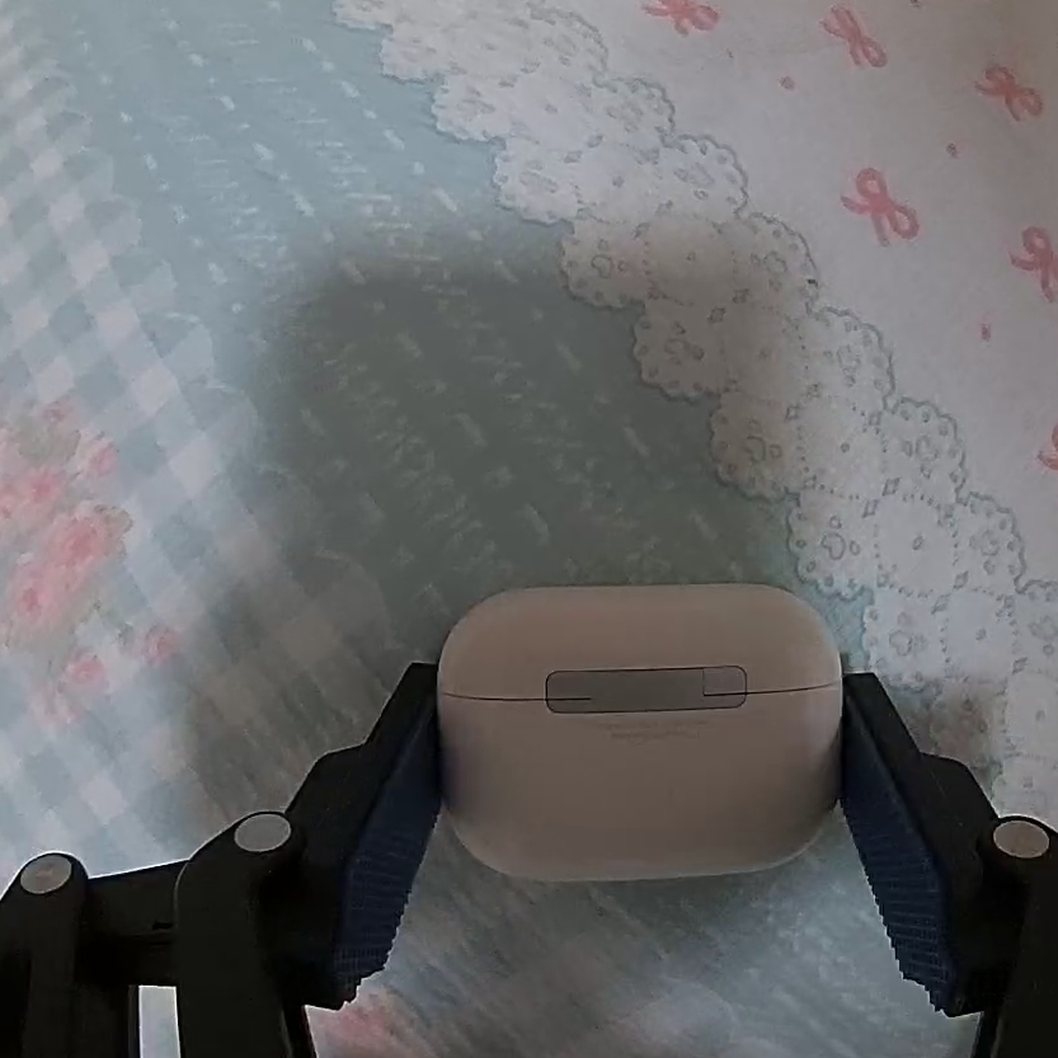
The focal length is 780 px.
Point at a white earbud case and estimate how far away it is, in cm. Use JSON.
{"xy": [620, 733], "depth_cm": 8.2}
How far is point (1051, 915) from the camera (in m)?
0.053
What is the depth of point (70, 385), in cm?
9.4
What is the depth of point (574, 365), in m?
0.098
